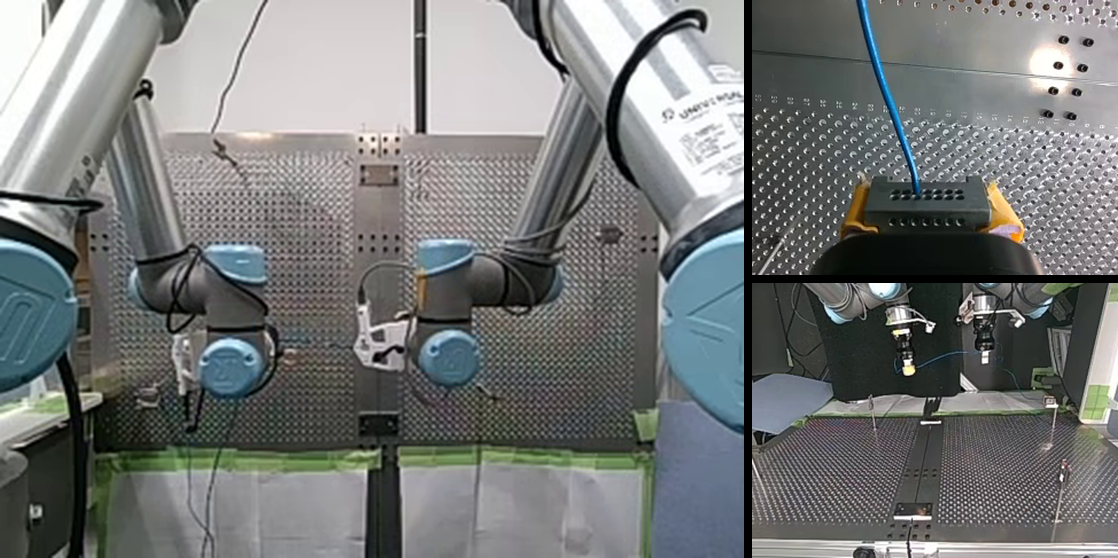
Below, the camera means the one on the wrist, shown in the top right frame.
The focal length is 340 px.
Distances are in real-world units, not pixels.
**Question:** distance between the spot at pixel <1063, 205> and the spot at pixel <821, 77>? A rough figure will do.
**Answer:** 37 cm

**Question:** What depth would a depth sensor at the camera report for the spot at pixel <944, 163>? A rough figure will do.
**Answer:** 46 cm

**Question:** Is it more than 20 cm from the camera to the spot at pixel <1063, 205>?
**Answer:** yes

